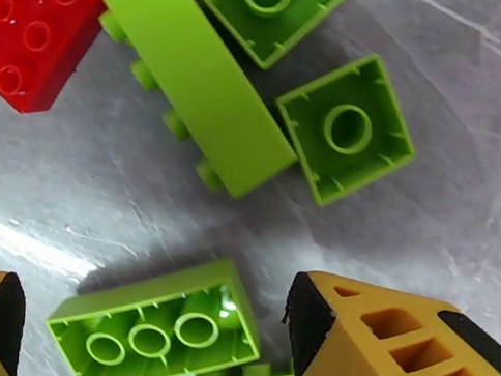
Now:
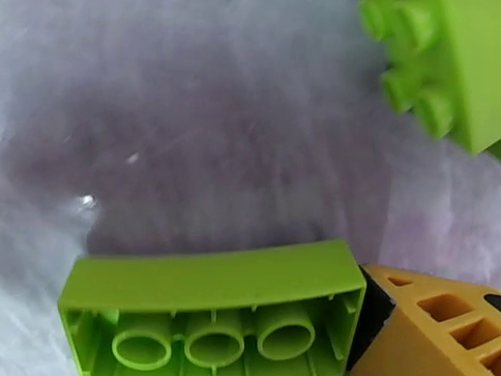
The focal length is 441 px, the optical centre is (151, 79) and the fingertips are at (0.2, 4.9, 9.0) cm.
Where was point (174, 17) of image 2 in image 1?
[74, 143]
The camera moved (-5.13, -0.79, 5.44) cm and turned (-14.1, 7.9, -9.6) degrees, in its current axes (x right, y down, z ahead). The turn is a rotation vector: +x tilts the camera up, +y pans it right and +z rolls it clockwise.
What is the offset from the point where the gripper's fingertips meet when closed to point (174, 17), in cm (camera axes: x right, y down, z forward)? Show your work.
Match in image 1: (74, 143)
Lens distortion: small
Without the rotation = (74, 143) rotated by (14.1, -7.9, 9.6) degrees = (9, 15)
Shift in x = 9 − 174 = -165 px
Pixels from centre = 9 − 151 = -142 px
Depth = (focal length × move right − pixels from centre × move ahead) / shift = (441 × (-5.13) − (-142) × 5.44) / (-165) = (-2262.33 − (-772.48)) / (-165) = -1489.85 / (-165) = 9.0 cm
Right of the camera = (x − centre x) × depth / focal length = (174 − 151) × 9.0 / 441 = 0.5 cm
Down from the camera = (y − centre y) × depth / focal length = (17 − 79) × 9.0 / 441 = -1.3 cm
Offset = (right, down, depth) − fingertips = (0.5, -1.3, 9.0) − (0.2, 4.9, 9.0) = (0.3, -6.2, 0.0) cm
Is that point where the fingertips would close? no
